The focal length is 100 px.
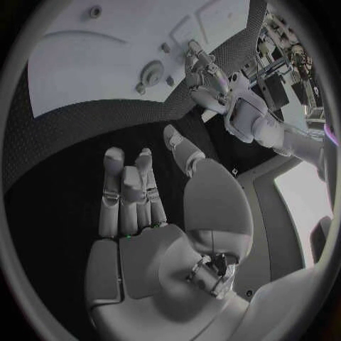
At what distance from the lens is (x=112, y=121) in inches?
9.76

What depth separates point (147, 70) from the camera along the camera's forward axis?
159 millimetres

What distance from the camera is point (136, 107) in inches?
10.85

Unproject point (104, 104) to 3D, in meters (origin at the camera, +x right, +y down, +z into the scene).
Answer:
(-0.147, -0.122, 0.172)

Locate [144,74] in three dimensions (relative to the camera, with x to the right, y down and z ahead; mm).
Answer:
(-50, -166, 164)

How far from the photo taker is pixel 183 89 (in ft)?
1.140

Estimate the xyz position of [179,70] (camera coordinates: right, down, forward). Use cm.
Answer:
(3.5, -23.8, 22.6)

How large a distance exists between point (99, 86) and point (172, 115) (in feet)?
1.618

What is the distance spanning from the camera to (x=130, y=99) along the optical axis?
8.88 inches

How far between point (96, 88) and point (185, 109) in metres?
0.595

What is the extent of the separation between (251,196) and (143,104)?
2.333 meters

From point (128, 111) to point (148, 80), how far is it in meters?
0.117

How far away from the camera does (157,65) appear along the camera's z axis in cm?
16.1

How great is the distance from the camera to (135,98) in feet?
0.754

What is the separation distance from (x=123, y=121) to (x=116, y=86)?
5.67 inches

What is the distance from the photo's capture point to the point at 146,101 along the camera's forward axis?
283 millimetres

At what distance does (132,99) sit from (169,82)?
11.2cm

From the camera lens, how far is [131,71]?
14.7 centimetres
